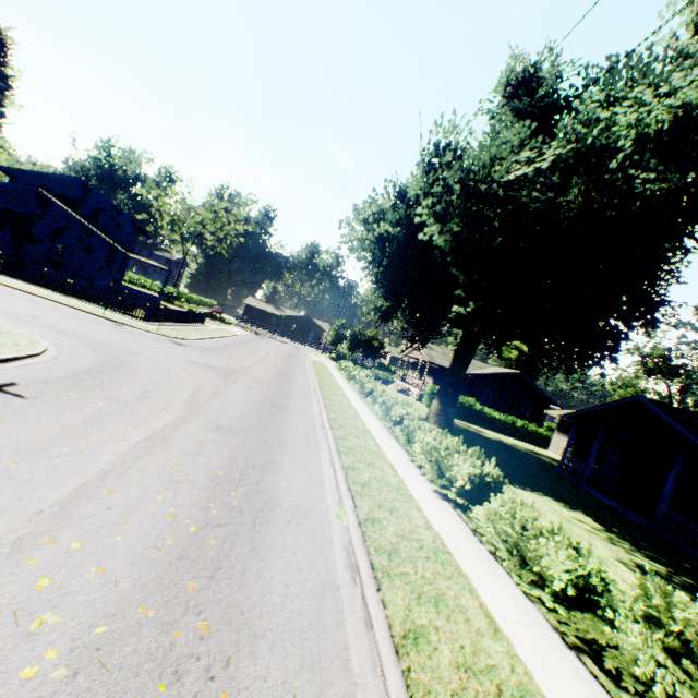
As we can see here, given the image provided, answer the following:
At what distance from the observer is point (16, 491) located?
459 cm

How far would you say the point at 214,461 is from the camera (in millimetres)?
7383

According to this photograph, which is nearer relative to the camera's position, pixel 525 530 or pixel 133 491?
pixel 133 491

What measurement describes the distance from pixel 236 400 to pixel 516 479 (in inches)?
514

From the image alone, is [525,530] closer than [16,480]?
No

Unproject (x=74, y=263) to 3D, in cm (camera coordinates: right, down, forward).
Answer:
(-2245, -701, 2856)

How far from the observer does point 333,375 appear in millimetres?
32344

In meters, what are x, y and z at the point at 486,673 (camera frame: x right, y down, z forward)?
(1.66, 3.91, 4.21)

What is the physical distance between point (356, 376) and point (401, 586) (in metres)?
25.1

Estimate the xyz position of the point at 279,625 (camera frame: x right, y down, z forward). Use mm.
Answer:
(-793, 3167, 3998)

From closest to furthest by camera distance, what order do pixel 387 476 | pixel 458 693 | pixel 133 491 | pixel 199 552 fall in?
pixel 458 693
pixel 199 552
pixel 133 491
pixel 387 476

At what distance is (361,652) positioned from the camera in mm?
4027

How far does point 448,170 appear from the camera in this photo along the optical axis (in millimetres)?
16141

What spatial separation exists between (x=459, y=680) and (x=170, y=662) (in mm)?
3135

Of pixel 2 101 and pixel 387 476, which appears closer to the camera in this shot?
pixel 387 476

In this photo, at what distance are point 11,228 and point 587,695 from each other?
38.7 metres

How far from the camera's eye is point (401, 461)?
1202cm

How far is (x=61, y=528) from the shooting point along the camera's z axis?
14.0 ft

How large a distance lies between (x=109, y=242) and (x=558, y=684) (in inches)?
1408

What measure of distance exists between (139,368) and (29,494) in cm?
852

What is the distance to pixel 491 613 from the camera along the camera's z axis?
5.41 m

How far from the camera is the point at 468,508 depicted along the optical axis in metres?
9.78

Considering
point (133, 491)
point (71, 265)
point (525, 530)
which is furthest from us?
point (71, 265)
